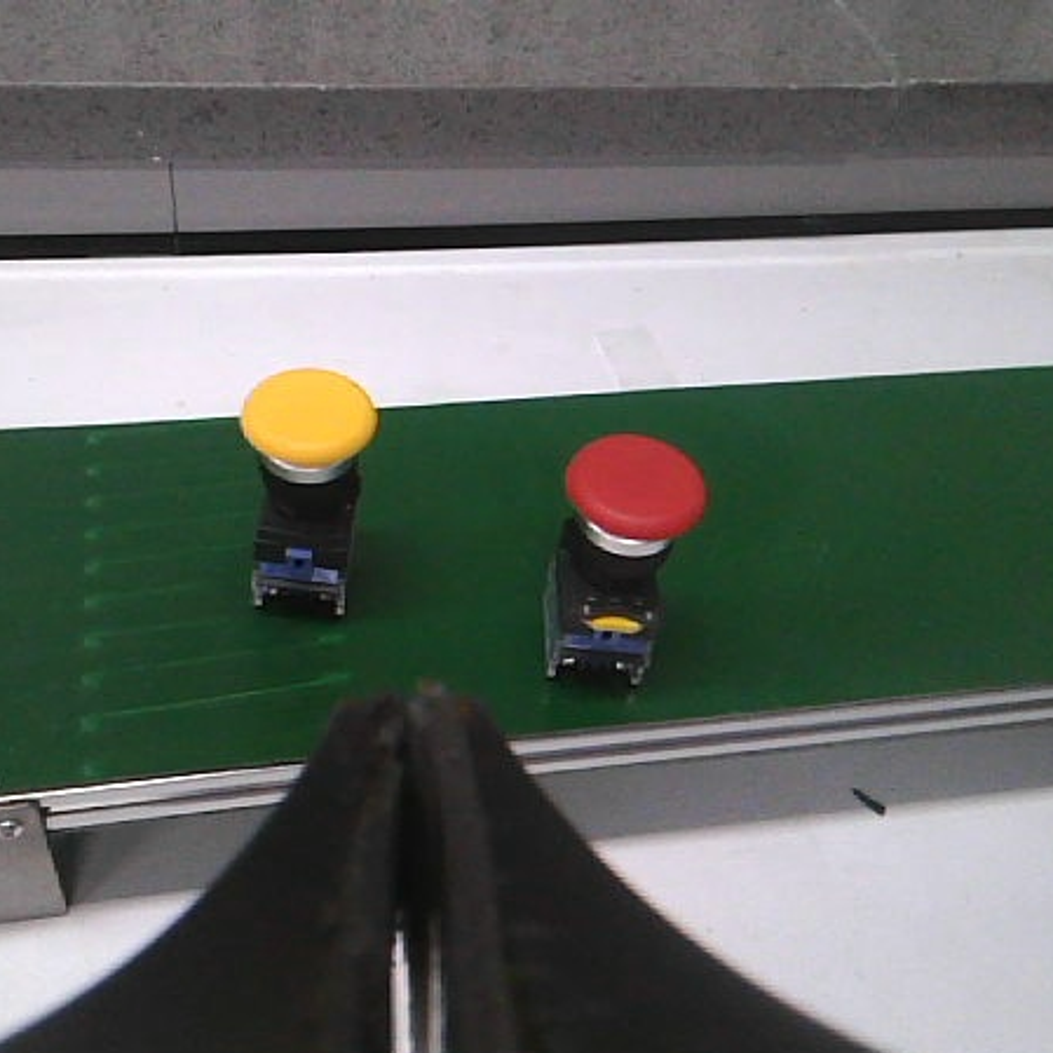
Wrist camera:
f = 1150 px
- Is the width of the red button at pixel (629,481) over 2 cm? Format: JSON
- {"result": true}
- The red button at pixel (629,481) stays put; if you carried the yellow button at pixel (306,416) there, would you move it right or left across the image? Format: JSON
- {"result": "right"}
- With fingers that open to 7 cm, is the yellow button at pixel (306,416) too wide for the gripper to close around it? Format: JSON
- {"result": false}
